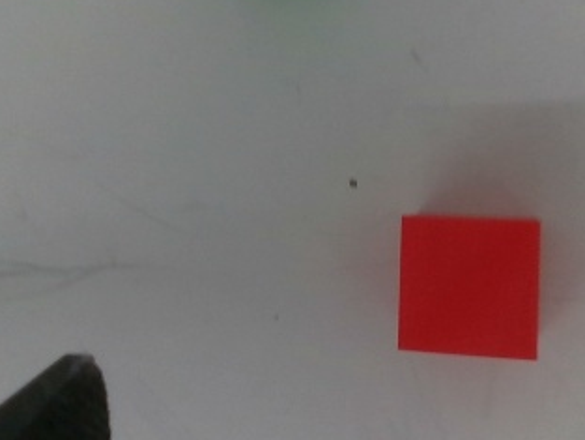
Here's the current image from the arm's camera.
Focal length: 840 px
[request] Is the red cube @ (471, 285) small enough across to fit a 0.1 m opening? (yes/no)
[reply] yes
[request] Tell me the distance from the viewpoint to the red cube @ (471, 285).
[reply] 30.0 cm
